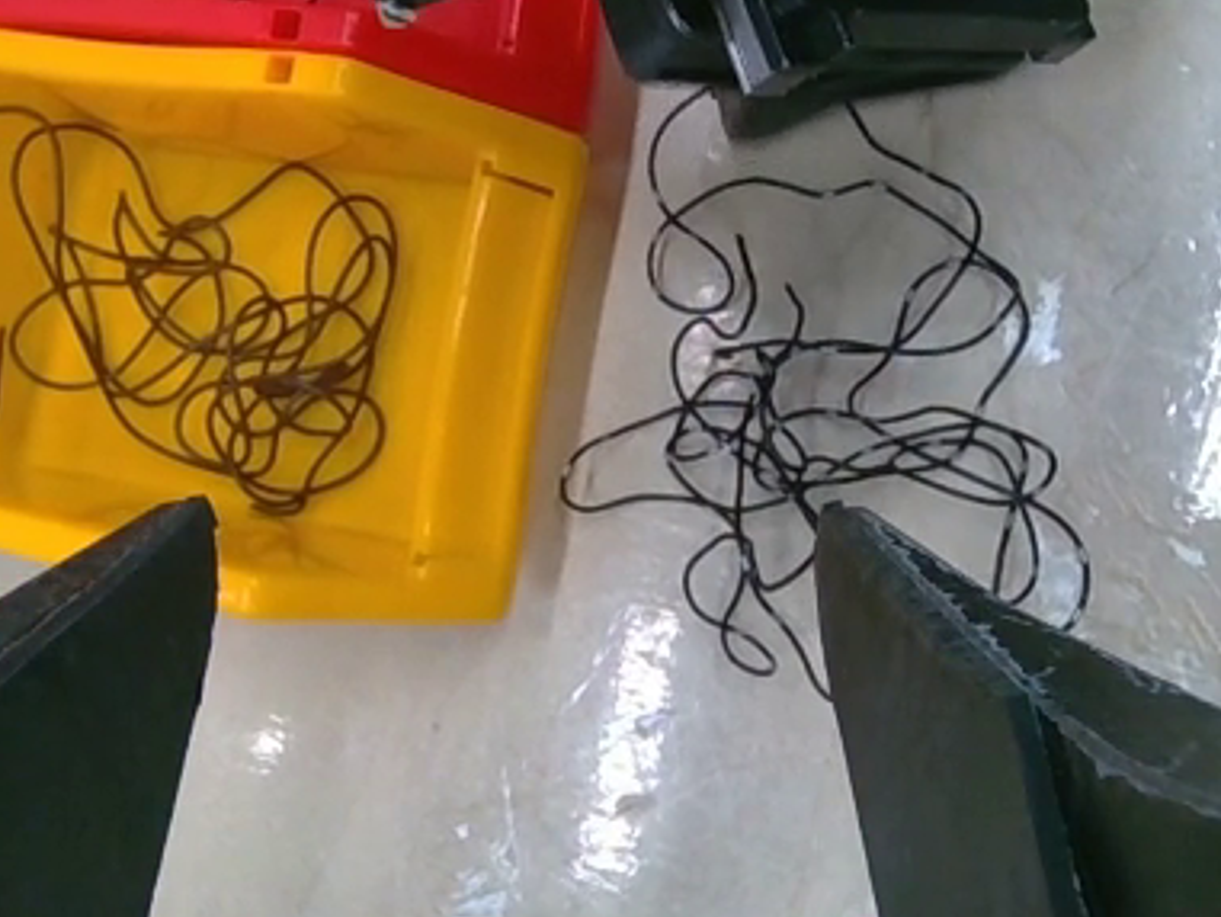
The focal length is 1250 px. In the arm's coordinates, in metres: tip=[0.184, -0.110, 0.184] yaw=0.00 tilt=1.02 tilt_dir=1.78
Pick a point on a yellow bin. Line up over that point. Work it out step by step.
Yellow bin: at (1, 149)
Going straight down, the gripper lands at: (759, 521)
Error right in the picture ≈ -0.196 m
Error up in the picture ≈ 0.099 m
Picture right, in the arm's axes = (cos(yaw), sin(yaw)) = (cos(0.00), sin(0.00)) = (1.000, 0.000)
Picture up, in the arm's axes = (-sin(yaw), cos(yaw)) = (0.000, 1.000)
Move = error right × picture right + error up × picture up = -0.196 × (1.000, 0.000) + 0.099 × (0.000, 1.000) = (-0.196, 0.099) m
New position = tip + move = (0.184, -0.110) + (-0.196, 0.099) = (-0.012, -0.011) m
Length of the move = √((-0.196)² + 0.099²) = 0.220 m
Lined up before moving (within 0.02 m)? 0.220 ≥ 0.02, so no
